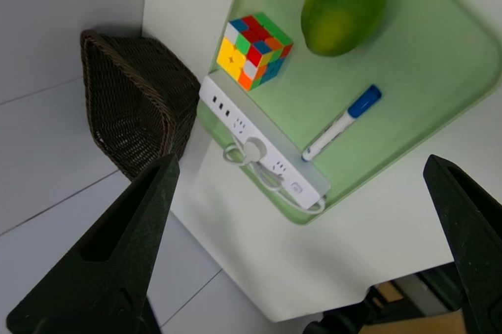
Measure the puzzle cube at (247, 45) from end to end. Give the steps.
Physical span ≈ 8.3 cm
Edge pixels: (226, 24), (277, 73)
Apparent span = sqrt((277 - 226)^2 + (73 - 24)^2) = 71 px
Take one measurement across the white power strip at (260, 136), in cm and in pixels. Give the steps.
Physical span ≈ 23.6 cm
Edge pixels: (205, 77), (319, 199)
Apparent span = sqrt((319 - 205)^2 + (199 - 77)^2) = 167 px
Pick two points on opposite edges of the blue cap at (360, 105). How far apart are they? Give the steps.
Physical span ≈ 4.1 cm
Edge pixels: (351, 116), (378, 88)
Apparent span = sqrt((378 - 351)^2 + (116 - 88)^2) = 39 px
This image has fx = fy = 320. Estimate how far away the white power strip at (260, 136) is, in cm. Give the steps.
Depth = focal length * physical span / apparent span = 320 * 23.6 / 167 = 45.2 cm
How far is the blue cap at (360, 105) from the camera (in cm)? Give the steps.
Depth = focal length * physical span / apparent span = 320 * 4.1 / 39 = 33.6 cm
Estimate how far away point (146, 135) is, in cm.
69.8
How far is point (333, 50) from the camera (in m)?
0.29
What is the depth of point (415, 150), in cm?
34.6
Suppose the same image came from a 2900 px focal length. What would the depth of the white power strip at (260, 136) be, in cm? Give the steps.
Depth = focal length * physical span / apparent span = 2900 * 23.6 / 167 = 409.8 cm
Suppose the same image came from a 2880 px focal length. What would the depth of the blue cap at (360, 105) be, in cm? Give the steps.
Depth = focal length * physical span / apparent span = 2880 * 4.1 / 39 = 302.8 cm
